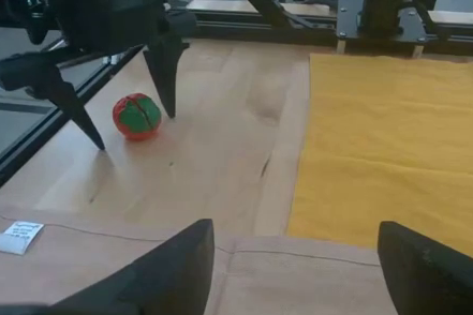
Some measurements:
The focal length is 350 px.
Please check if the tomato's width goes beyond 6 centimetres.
no

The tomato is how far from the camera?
33.0 centimetres

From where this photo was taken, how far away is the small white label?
26.3 centimetres

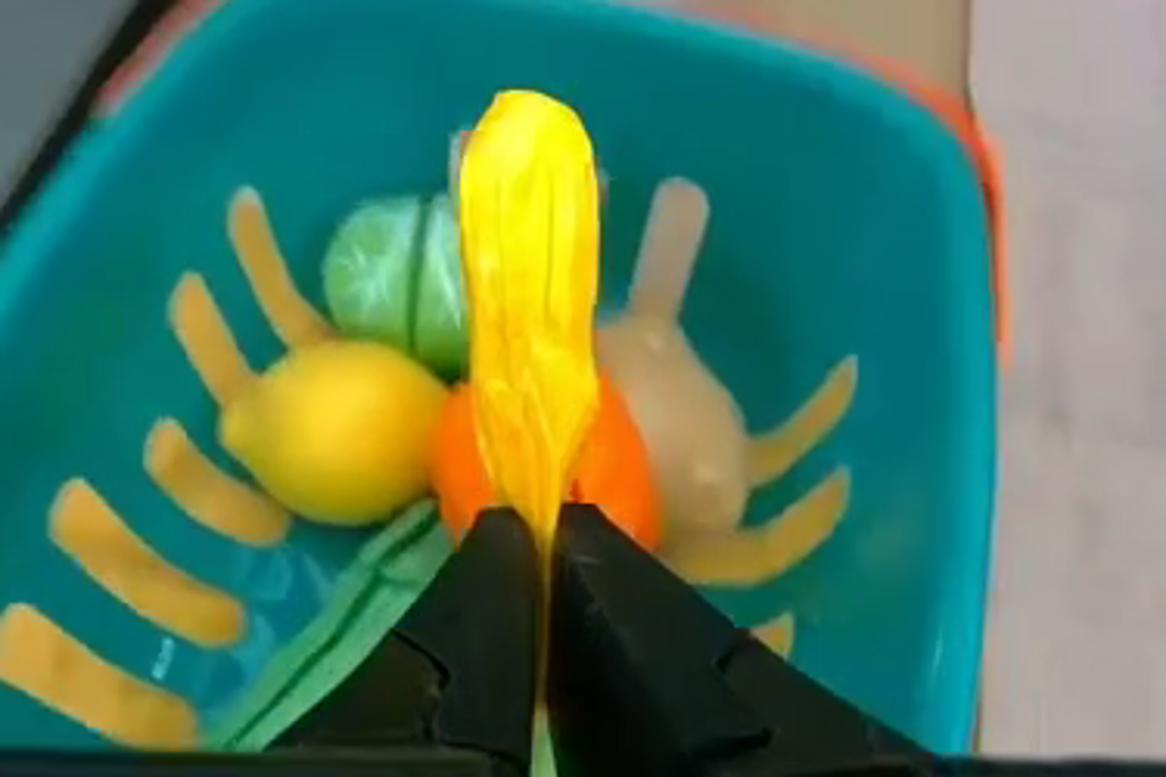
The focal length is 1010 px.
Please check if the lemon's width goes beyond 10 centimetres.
no

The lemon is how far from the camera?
21.9 centimetres

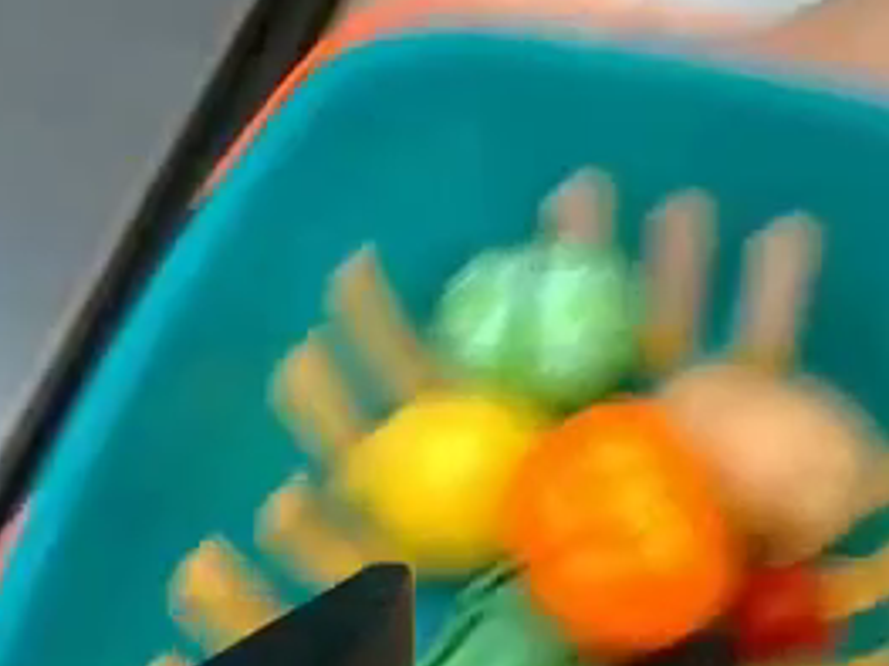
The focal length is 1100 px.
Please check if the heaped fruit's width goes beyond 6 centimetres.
no

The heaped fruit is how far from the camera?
21.2 centimetres

